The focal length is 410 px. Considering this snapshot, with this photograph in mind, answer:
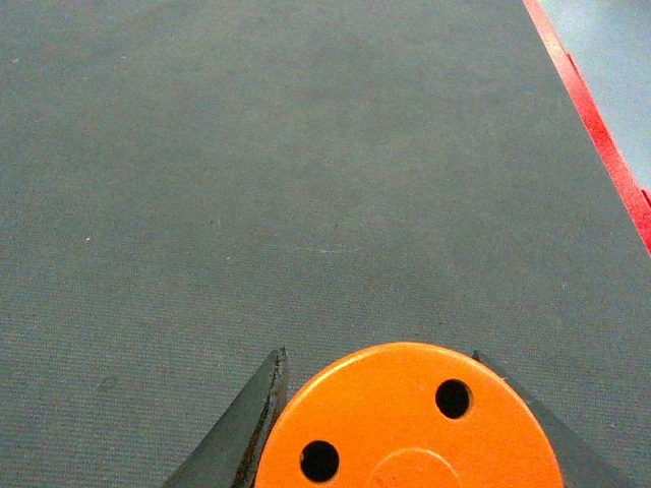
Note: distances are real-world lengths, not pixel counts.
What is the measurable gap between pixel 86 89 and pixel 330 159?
0.260 metres

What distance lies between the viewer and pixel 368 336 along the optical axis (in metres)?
0.270

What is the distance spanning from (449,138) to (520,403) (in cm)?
38.8

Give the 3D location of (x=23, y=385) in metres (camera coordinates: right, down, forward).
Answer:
(-0.176, 0.076, 0.233)

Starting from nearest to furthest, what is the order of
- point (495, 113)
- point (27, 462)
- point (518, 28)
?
point (27, 462) → point (495, 113) → point (518, 28)

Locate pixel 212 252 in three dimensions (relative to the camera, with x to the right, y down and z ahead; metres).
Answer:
(-0.088, -0.001, 0.299)

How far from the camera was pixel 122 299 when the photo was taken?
10.65 inches

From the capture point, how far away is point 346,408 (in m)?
0.065

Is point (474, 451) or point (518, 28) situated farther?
point (518, 28)

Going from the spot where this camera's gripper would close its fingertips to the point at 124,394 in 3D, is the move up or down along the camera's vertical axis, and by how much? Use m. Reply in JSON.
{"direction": "down", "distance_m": 0.059}

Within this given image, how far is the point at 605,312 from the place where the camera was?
11.79 inches

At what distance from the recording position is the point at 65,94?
0.401 metres

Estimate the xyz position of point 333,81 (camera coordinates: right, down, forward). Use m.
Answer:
(0.002, -0.196, 0.462)

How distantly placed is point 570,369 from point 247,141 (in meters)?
0.320

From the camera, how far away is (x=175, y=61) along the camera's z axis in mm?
456

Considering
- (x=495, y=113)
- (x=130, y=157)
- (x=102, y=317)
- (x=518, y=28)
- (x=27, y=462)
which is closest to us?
(x=27, y=462)

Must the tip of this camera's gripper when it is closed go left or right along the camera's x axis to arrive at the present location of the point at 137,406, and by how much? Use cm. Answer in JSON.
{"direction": "left", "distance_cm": 12.0}

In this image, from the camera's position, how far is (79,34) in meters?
0.471

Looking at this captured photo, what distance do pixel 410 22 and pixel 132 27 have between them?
1.212 ft

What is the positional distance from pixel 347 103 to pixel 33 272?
12.80 inches

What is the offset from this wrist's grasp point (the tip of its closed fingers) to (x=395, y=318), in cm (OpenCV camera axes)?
(3.5, 2.2, 17.9)

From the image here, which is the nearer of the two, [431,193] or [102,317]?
[102,317]

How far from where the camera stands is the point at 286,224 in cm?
32.2

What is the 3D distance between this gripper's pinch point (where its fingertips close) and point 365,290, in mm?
191

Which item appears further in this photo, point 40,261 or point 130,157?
point 130,157

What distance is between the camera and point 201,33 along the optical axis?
0.501 meters

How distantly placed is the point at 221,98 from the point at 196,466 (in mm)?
420
